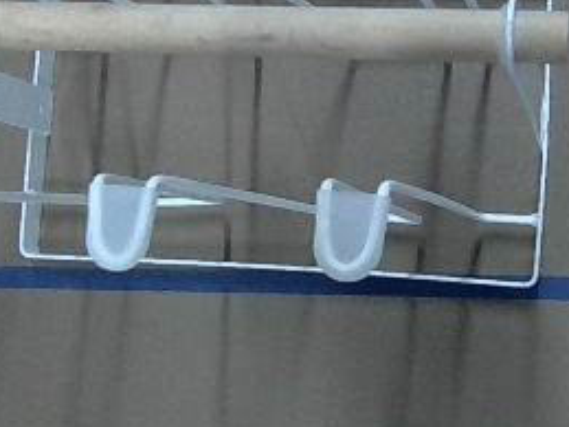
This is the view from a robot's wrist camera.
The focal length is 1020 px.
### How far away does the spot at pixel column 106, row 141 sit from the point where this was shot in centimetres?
47.0 cm

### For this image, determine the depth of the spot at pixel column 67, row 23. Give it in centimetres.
28.7 cm

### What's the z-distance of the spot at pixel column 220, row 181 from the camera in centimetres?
45.4 cm

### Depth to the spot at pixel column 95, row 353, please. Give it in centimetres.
46.5 cm

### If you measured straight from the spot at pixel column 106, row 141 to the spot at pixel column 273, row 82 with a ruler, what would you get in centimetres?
8.1 cm

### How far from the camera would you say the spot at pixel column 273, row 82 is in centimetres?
45.1 cm

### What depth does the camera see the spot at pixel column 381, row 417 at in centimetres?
42.7 cm

